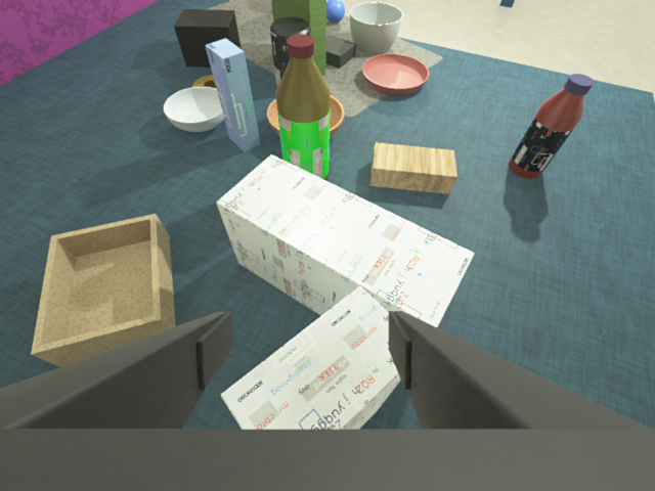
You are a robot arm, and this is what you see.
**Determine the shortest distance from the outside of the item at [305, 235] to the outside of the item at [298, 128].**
about 63 millimetres

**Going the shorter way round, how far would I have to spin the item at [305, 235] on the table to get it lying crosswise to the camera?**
about 34 degrees

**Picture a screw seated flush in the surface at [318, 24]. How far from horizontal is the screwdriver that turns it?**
about 0 degrees

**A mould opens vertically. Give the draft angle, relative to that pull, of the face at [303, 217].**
about 90 degrees

